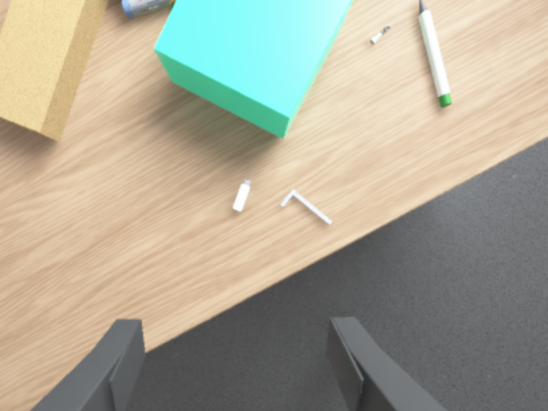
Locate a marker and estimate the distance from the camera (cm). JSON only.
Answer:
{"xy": [150, 0], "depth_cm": 38.6}

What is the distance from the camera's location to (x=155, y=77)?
1.302 ft

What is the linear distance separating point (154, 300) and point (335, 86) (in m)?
0.334

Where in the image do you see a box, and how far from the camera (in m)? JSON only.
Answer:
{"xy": [252, 29], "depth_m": 0.332}

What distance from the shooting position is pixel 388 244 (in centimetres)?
111.1

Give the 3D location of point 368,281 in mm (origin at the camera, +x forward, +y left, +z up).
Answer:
(1098, -307, -260)

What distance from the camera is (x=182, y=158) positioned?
39.1 cm

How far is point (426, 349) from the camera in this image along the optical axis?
1.091 m

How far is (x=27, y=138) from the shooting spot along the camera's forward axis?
38.2 centimetres

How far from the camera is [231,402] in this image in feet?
3.402

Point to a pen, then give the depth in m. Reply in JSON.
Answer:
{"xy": [434, 56], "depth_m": 0.406}

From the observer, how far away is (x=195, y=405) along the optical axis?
1.029m

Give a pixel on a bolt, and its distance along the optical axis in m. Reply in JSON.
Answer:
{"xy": [374, 39], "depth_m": 0.408}

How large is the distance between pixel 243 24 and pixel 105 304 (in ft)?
1.142

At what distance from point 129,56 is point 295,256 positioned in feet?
1.033

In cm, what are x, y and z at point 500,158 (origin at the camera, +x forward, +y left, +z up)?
(41.1, -25.2, 4.8)

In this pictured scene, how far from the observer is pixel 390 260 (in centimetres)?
110.7

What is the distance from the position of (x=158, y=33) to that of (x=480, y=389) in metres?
1.343

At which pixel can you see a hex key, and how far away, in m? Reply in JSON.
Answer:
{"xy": [307, 204], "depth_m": 0.389}

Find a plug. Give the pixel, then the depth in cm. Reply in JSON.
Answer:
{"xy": [242, 195], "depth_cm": 38.3}
